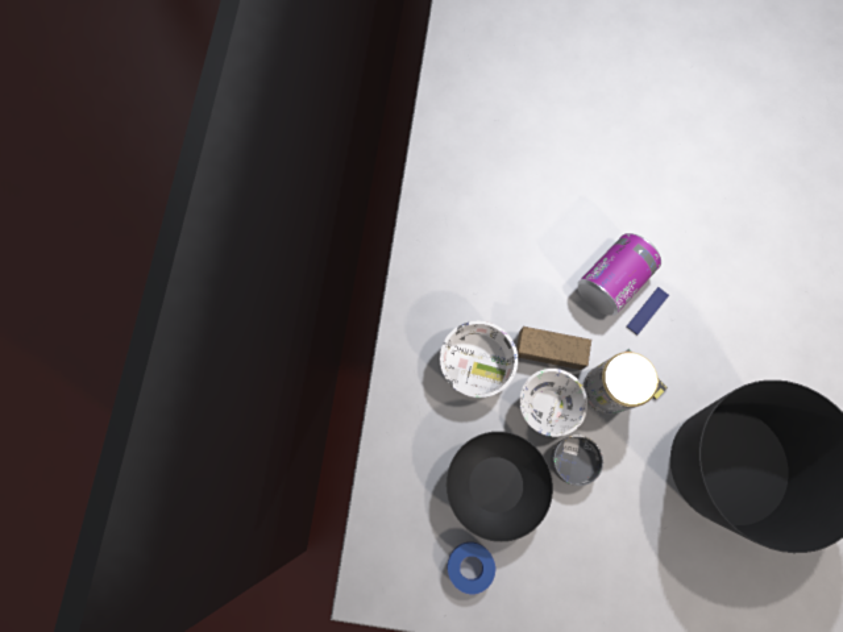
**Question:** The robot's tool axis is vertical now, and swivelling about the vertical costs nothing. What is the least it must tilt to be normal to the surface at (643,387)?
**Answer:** 0 degrees

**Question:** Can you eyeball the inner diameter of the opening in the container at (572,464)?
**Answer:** 6.6 centimeters

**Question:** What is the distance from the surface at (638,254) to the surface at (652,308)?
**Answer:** 10.2 centimeters

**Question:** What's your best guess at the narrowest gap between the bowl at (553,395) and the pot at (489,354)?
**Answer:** 1.8 centimeters

